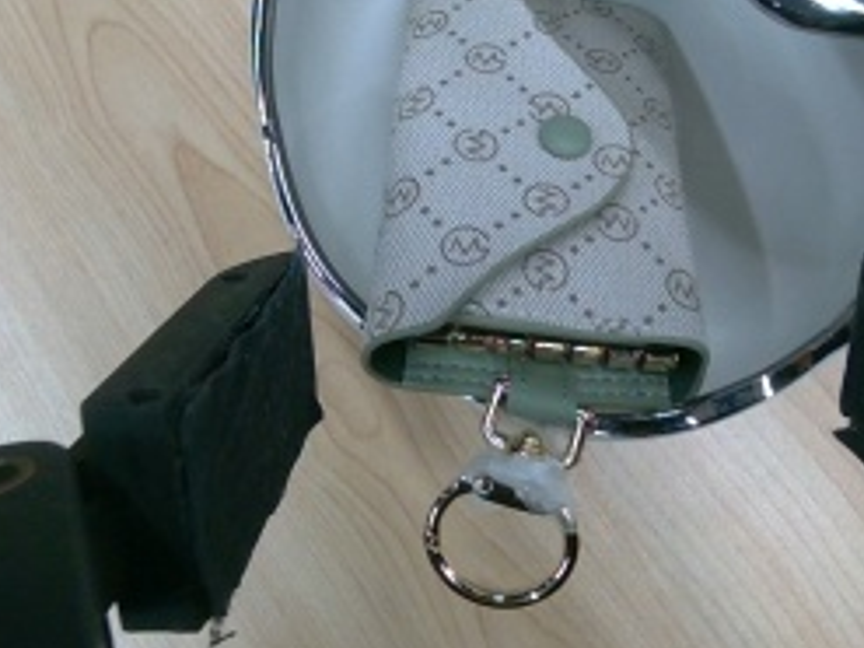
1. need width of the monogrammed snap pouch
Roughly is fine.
6cm
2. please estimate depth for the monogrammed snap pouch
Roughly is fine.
14cm
